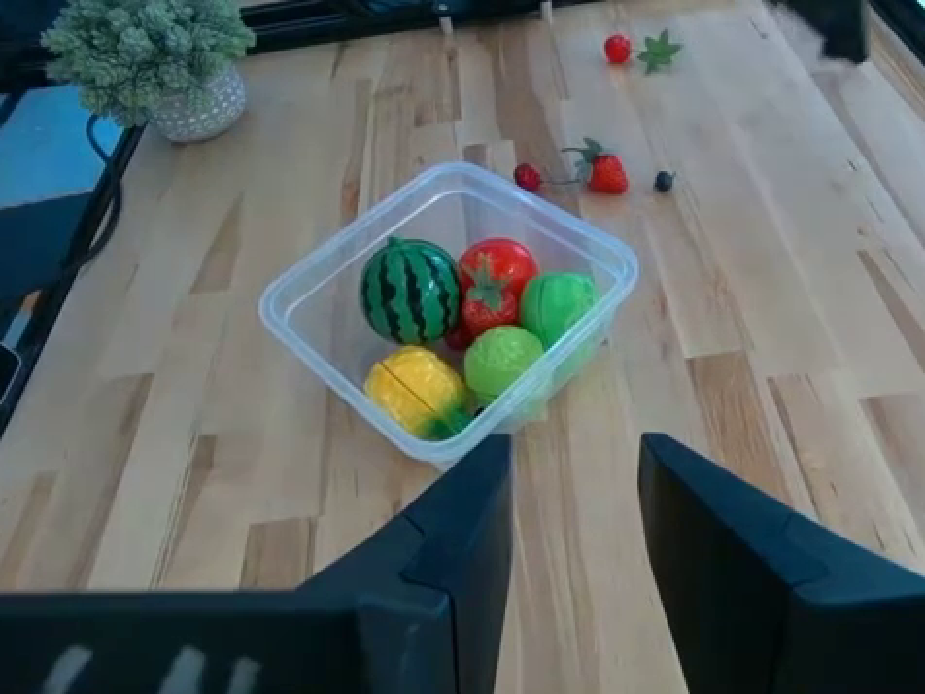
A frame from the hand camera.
[request] Which horizontal direction in the frame should the gripper slide to line up with the strawberry at 601,172?
[reply] Right.
[request] If the striped watermelon stays put, which way does the strawberry at 601,172 go to reach it, right or left?
[reply] Left.
[request] Is the gripper situated to the left of the red tomato at 498,259? Reply YES or NO.
[reply] NO.
[request] With a forward move of 170 mm, do the fingertips end up beyond where they'd be level with the striped watermelon? Reply YES or NO.
[reply] NO.
